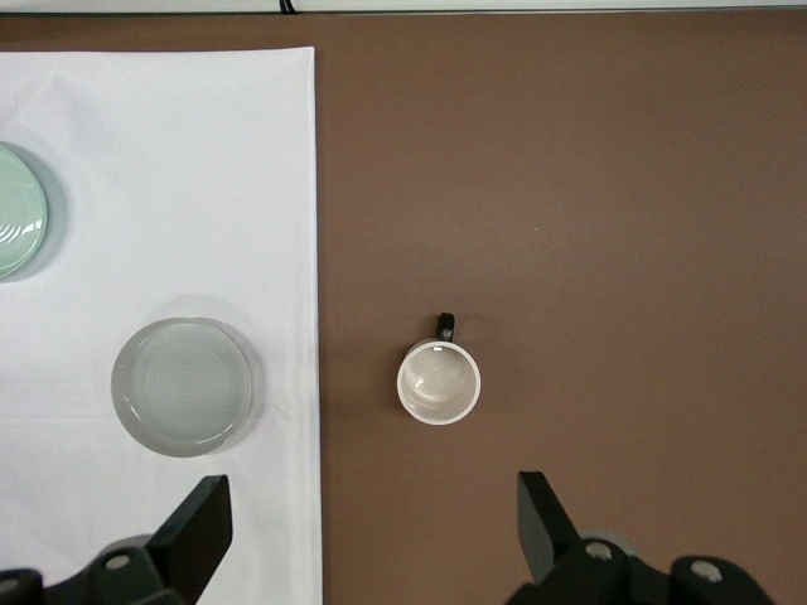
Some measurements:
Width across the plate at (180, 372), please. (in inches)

Roughly 7.2 inches

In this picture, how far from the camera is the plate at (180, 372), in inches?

Roughly 25.4 inches

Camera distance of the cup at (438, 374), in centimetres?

Roughly 63.5 centimetres

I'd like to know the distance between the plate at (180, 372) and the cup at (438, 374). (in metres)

Roughly 0.341 metres

